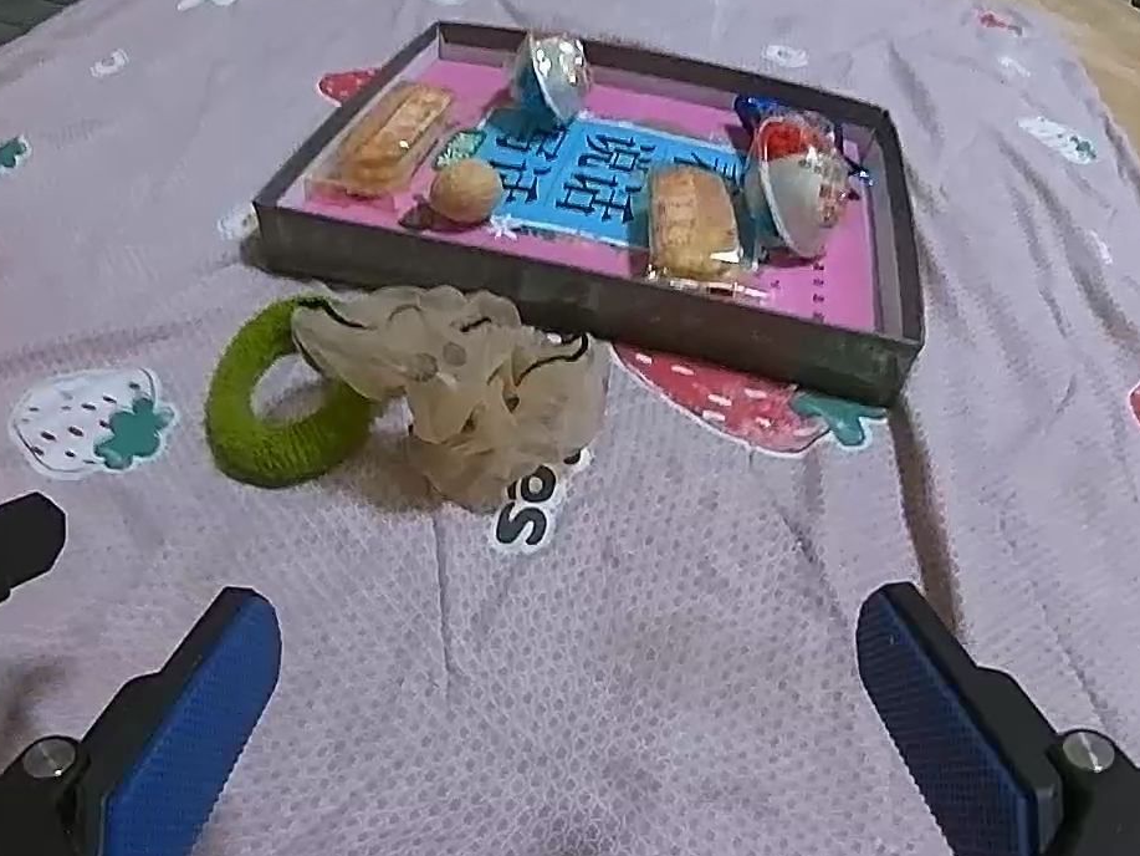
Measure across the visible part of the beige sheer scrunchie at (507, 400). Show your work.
True size ≈ 7.7 cm
Opposite edges: (390, 288), (560, 462)
Size in pixels = √((560 − 390)² + (462 − 288)²) = 243 px
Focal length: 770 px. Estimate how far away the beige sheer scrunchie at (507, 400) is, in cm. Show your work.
Depth = focal length × true size / size in pixels = 770 × 7.7 / 243 = 24.4 cm
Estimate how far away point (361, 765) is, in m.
0.182
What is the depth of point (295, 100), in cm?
44.4
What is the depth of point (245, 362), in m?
0.276
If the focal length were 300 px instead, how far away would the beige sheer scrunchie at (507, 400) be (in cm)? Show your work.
Depth = focal length × true size / size in pixels = 300 × 7.7 / 243 = 9.5 cm
